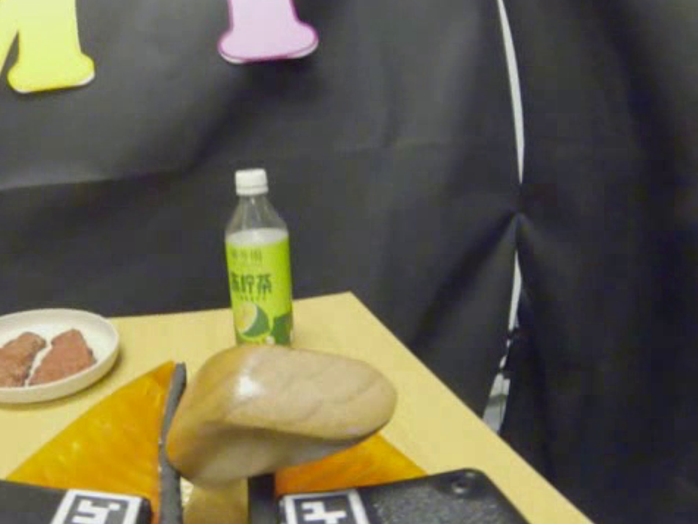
Which is the more faraway one, the wooden spoon @ column 279, row 411 or the green bottle @ column 260, row 260? The green bottle is further.
Which one is more distant from the lens: the spot at pixel column 157, row 442 or the spot at pixel column 220, row 27? Looks like the spot at pixel column 220, row 27.
I'd like the distance from the camera to the spot at pixel column 364, row 209. [centimetres] Roughly is fine. The camera is 80 cm from the spot at pixel column 364, row 209.
how far away is the spot at pixel column 157, row 442 from the spot at pixel column 220, row 27
[centimetres] Roughly is fine. ~73 cm
